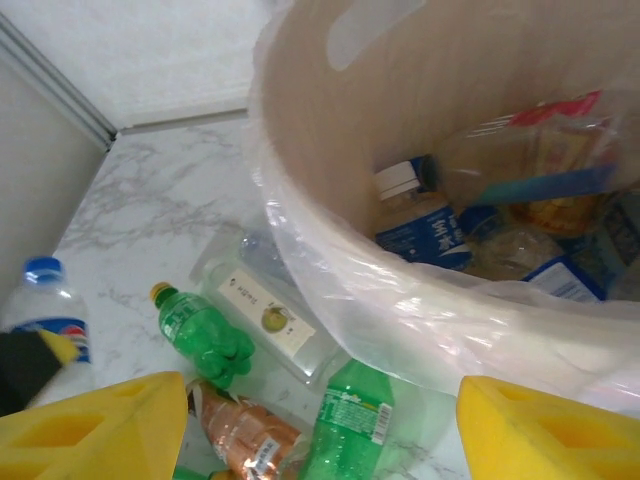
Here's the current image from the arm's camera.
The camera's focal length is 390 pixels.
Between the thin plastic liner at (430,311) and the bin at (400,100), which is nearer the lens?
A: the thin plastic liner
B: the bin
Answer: A
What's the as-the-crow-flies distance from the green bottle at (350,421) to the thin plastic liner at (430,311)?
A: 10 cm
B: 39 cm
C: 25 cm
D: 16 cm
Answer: C
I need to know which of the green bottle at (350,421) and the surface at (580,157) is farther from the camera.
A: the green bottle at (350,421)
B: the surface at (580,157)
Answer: A
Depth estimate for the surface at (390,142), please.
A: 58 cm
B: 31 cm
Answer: B
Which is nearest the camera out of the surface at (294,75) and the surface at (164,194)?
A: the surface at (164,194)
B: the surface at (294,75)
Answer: B
